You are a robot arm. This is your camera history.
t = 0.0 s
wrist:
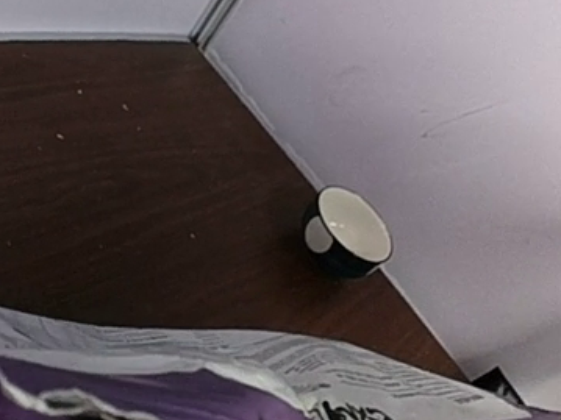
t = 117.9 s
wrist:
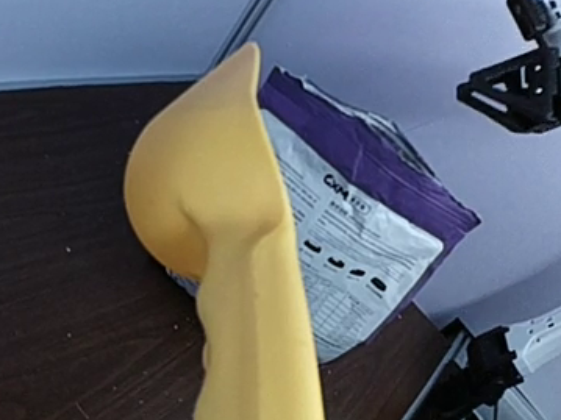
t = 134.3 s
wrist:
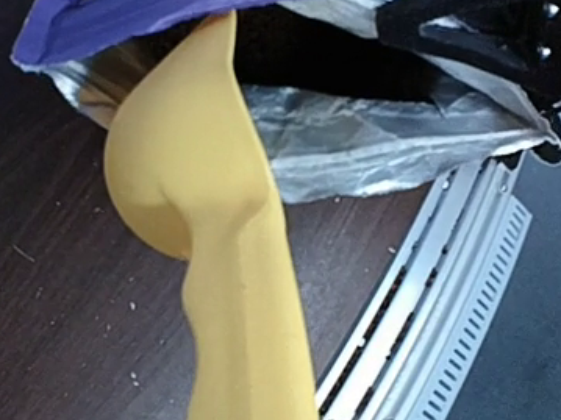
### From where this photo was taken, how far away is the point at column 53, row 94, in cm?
about 38.0 cm

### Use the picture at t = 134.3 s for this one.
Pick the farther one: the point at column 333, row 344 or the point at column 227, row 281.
the point at column 333, row 344

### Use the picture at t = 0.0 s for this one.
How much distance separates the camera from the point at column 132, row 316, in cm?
about 42.8 cm

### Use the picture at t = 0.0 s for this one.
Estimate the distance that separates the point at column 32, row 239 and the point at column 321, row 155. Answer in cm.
about 47.8 cm

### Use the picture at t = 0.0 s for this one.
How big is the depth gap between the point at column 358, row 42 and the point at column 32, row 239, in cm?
about 30.3 cm

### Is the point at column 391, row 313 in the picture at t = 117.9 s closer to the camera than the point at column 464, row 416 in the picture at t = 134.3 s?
nope

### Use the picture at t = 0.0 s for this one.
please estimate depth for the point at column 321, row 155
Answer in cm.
about 79.0 cm

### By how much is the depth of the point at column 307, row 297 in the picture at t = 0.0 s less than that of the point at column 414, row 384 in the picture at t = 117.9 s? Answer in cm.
17.3 cm

